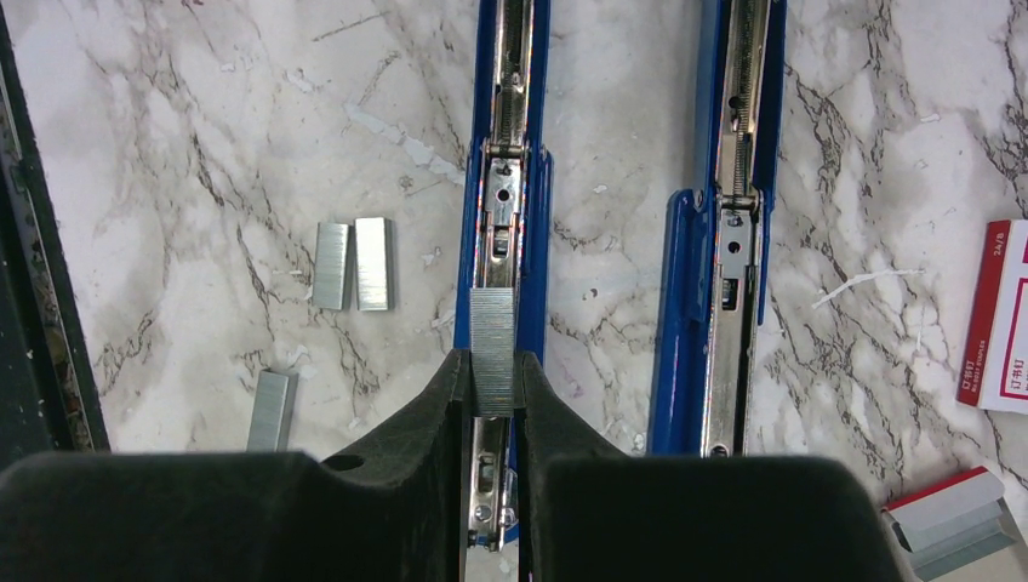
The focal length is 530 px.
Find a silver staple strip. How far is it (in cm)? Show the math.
Location: (493, 297)
Edges: (492, 287), (492, 416)
Size in pixels = 416 − 287 = 129 px
True size ≈ 3.6 cm
Distance = focal length × true size / size in pixels = 530 × 3.6 / 129 = 14.8 cm
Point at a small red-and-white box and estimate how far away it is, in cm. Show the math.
Location: (994, 375)
Edges: (992, 222), (992, 409)
Size in pixels = 409 − 222 = 187 px
True size ≈ 6.8 cm
Distance = focal length × true size / size in pixels = 530 × 6.8 / 187 = 19.3 cm
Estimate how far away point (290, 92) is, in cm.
20.6
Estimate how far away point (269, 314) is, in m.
0.210
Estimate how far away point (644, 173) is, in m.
0.199
